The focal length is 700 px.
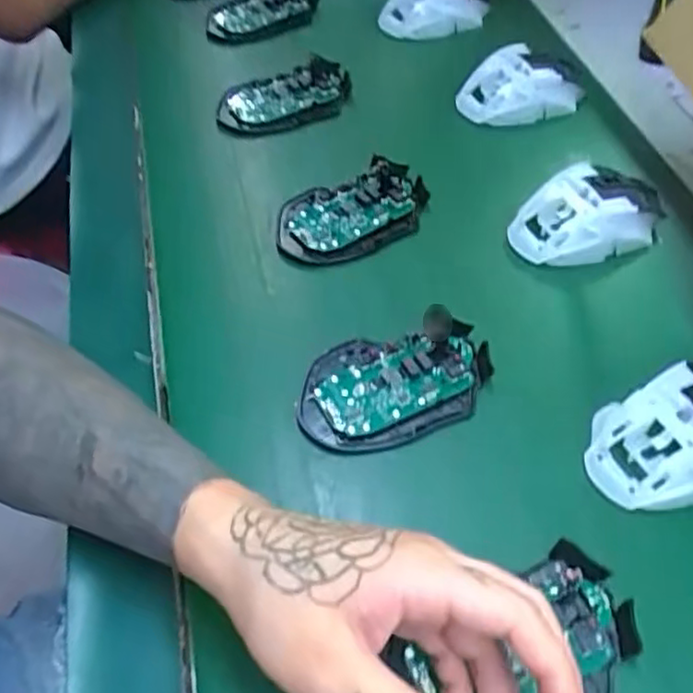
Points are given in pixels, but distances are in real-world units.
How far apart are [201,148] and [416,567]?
1.376ft

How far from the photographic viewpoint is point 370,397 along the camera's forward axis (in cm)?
40.0

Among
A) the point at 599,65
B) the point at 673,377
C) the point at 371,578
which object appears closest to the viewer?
the point at 371,578

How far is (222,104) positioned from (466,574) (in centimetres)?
46.3

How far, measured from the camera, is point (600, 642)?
1.037ft

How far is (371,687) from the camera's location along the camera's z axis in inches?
8.98

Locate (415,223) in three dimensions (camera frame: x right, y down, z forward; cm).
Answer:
(4.9, -8.8, 49.6)

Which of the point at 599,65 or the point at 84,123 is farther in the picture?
the point at 599,65

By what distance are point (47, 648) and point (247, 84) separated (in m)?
0.46

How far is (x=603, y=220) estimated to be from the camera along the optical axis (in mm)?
475

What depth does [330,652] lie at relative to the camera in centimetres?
22.9

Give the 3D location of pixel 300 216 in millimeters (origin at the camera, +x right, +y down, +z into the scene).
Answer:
(-32, -92, 493)

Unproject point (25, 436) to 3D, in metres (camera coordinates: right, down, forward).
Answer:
(-0.147, 0.041, 0.319)

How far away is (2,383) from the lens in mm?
329

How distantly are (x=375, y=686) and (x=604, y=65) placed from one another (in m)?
0.80

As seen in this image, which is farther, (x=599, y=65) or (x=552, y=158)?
(x=599, y=65)

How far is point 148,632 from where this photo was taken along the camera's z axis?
1.078 feet

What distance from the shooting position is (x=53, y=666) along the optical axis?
1.491 ft

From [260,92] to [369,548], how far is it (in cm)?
44.1

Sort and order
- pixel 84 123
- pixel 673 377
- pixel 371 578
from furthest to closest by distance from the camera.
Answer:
pixel 84 123 → pixel 673 377 → pixel 371 578

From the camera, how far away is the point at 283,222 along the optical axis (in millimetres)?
499

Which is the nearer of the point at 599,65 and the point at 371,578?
the point at 371,578

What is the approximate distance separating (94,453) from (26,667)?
23.5 centimetres
